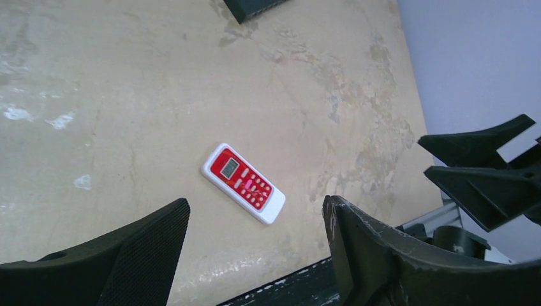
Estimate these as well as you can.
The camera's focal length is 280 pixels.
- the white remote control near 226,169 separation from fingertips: 23.2cm
